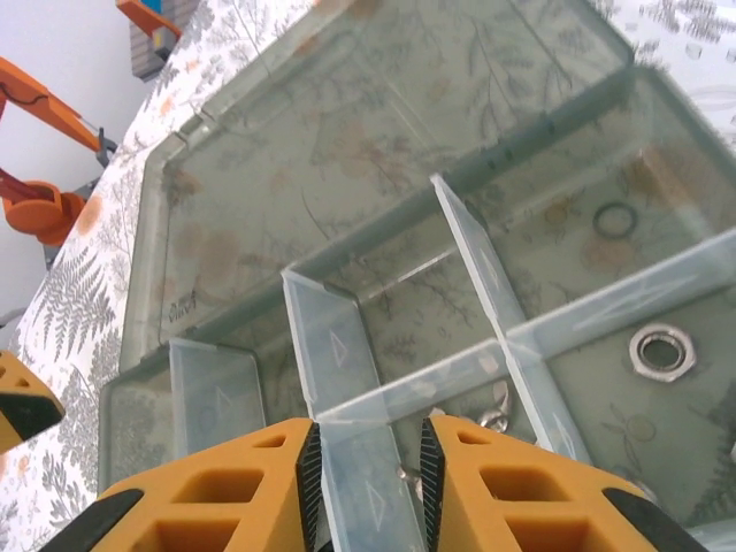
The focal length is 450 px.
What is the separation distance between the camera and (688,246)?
162 mm

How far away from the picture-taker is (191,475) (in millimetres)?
67

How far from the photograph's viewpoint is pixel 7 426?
0.188 m

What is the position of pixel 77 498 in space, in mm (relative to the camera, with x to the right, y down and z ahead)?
(-208, 160, 320)

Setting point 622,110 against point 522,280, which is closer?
point 622,110

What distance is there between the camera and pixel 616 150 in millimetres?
181

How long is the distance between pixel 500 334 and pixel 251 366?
0.164 meters

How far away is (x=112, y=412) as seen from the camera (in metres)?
0.247

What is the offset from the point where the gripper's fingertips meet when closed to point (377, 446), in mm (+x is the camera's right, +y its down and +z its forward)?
(3, 37, 92)

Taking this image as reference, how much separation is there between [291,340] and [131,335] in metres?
0.111

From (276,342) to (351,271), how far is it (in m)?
0.073

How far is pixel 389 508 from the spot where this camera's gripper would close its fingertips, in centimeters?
9.8

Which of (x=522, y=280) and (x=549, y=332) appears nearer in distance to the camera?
(x=549, y=332)

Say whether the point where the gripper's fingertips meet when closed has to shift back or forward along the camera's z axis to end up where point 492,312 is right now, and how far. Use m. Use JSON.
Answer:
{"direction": "forward", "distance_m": 0.044}

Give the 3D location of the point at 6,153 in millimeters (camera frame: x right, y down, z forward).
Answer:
(-363, -122, 449)

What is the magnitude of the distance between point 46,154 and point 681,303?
56.5cm

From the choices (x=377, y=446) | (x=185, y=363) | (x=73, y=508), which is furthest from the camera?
(x=73, y=508)

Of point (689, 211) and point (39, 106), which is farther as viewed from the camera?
point (39, 106)

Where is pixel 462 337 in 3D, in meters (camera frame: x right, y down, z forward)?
(0.041, 0.027, 0.199)

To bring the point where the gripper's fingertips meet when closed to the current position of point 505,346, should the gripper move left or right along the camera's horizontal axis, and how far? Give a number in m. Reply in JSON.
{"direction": "right", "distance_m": 0.039}

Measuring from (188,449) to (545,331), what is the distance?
15.6cm

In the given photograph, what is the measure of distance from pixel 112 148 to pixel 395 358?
18.34 inches

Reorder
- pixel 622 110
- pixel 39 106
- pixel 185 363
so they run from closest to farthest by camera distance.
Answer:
pixel 622 110 < pixel 185 363 < pixel 39 106

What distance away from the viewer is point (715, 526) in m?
0.138

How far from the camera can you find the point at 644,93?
0.147 meters

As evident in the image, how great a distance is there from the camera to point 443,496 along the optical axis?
0.071 meters

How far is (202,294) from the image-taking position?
0.300 metres
